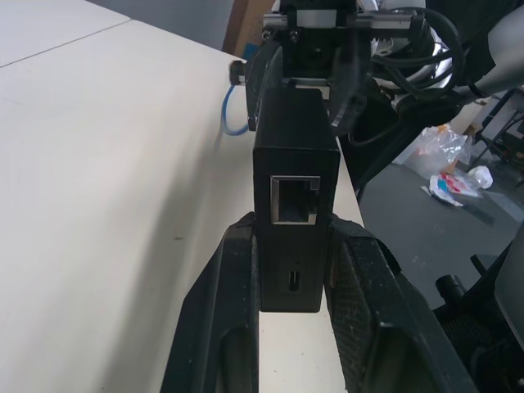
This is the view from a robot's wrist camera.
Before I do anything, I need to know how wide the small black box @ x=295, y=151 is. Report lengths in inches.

0.8 in

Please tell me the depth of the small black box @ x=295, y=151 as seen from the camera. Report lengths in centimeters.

7.6 cm

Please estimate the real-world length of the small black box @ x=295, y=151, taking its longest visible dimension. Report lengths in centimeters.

7.2 cm

